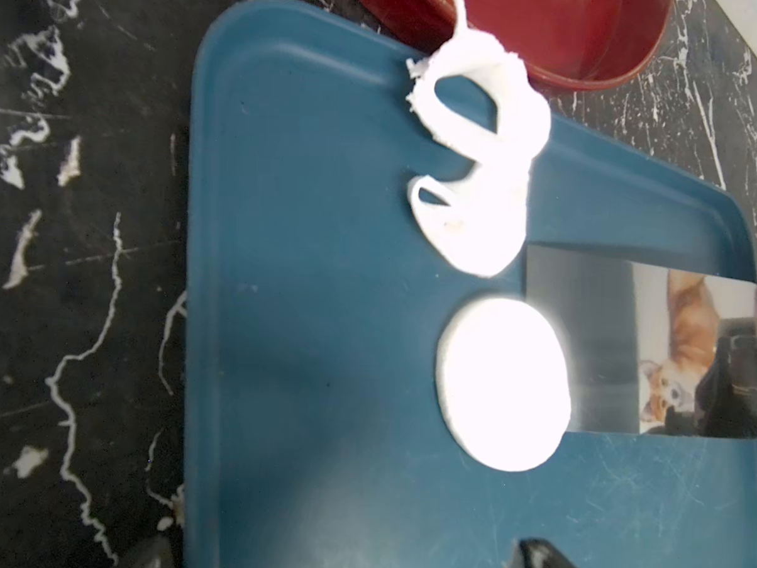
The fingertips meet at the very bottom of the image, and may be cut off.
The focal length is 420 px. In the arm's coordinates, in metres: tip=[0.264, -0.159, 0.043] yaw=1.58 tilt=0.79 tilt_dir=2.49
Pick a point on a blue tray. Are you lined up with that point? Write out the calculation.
Blue tray: at (353, 529)
Going straight down, the gripper lands at: (289, 521)
Error right in the image ≈ 0.021 m
Error up in the image ≈ -0.005 m
Image right, in the arm's axes = (cos(yaw), sin(yaw)) = (cos(1.58), sin(1.58)) = (-0.009, 1.000)
Image up, in the arm's axes = (-sin(yaw), cos(yaw)) = (-1.000, -0.009)
Move = error right · image right + error up · image up = 0.021 · (-0.009, 1.000) + (-0.005) · (-1.000, -0.009) = (0.005, 0.021) m
Target = tip + move = (0.264, -0.159) + (0.005, 0.021) = (0.269, -0.138) m
Length of the move = √(0.005² + 0.021²) = 0.022 m
Lined up (within 0.02 m)? 0.022 ≥ 0.02, so no
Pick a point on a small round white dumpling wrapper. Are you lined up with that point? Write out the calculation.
Small round white dumpling wrapper: at (500, 359)
Going straight down, the gripper lands at: (289, 521)
Error right in the image ≈ 0.084 m
Error up in the image ≈ 0.045 m
Image right, in the arm's axes = (cos(yaw), sin(yaw)) = (cos(1.58), sin(1.58)) = (-0.009, 1.000)
Image up, in the arm's axes = (-sin(yaw), cos(yaw)) = (-1.000, -0.009)
Move = error right · image right + error up · image up = 0.084 · (-0.009, 1.000) + 0.045 · (-1.000, -0.009) = (-0.046, 0.084) m
Target = tip + move = (0.264, -0.159) + (-0.046, 0.084) = (0.218, -0.075) m
Length of the move = √((-0.046)² + 0.084²) = 0.096 m
Lined up (within 0.02 m)? 0.096 ≥ 0.02, so no
